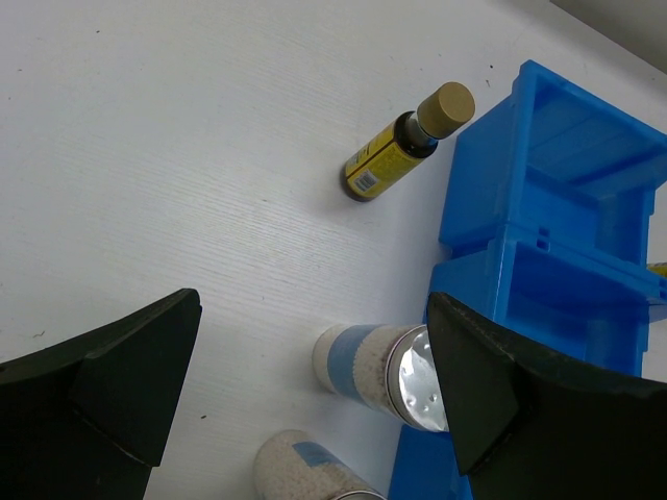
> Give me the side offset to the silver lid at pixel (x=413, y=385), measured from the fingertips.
Right by 5.2 centimetres
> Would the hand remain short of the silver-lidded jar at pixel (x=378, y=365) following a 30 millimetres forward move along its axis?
No
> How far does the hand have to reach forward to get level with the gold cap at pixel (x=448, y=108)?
Approximately 15.1 centimetres
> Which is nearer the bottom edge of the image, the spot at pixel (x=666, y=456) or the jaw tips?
The spot at pixel (x=666, y=456)
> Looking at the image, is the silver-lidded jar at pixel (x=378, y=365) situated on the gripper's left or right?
Right
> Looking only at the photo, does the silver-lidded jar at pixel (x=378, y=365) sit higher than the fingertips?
No
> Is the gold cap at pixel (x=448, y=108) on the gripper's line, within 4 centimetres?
No
